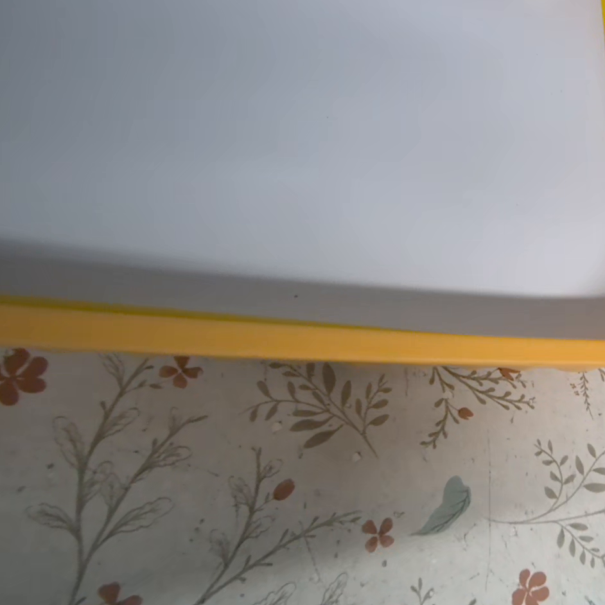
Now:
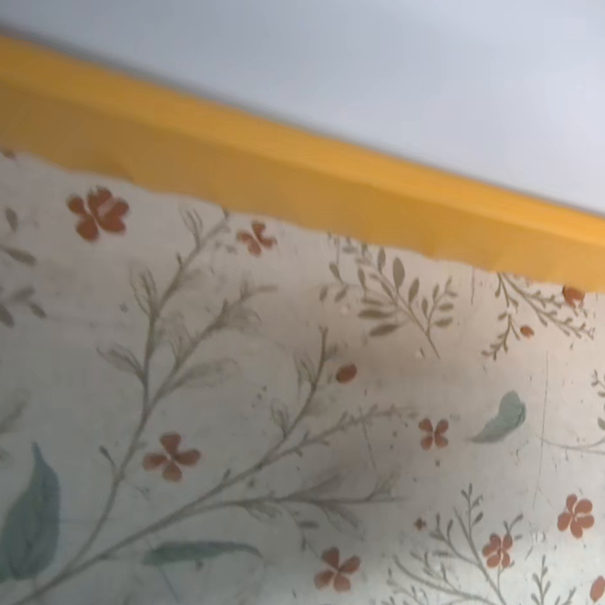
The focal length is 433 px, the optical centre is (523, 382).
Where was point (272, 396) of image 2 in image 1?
[210, 527]
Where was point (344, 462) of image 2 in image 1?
[289, 579]
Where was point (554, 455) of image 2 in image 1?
[503, 533]
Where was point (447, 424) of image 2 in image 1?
[391, 522]
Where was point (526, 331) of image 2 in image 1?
[465, 413]
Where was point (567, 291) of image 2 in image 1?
[502, 368]
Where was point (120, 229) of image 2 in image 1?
[40, 387]
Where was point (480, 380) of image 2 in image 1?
[421, 471]
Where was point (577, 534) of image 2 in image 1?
out of view
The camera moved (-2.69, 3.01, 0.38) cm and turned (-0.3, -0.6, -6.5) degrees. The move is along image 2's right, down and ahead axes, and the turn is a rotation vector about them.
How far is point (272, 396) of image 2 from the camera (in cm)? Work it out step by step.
In image 1: (210, 527)
Lens distortion: small, but non-square pixels can throw off triangulation
Estimated depth ≈ 15.1 cm
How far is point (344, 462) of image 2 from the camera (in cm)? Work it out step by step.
In image 1: (289, 579)
Lens distortion: small, but non-square pixels can throw off triangulation
Estimated depth ≈ 15.6 cm
